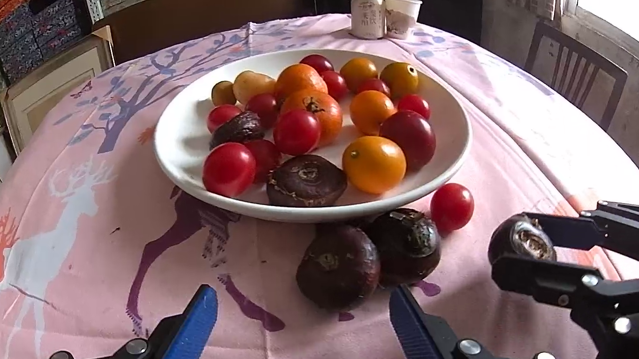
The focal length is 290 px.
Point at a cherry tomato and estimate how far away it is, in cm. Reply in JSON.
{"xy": [230, 166], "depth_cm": 15.1}
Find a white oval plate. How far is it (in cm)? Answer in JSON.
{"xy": [183, 139], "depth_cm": 21.9}
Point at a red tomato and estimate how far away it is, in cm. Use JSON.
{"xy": [297, 130], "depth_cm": 16.8}
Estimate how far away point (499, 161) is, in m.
0.208
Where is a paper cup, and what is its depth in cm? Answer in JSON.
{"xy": [401, 10], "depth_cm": 41.2}
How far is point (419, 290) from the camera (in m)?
0.143
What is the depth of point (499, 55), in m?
1.146
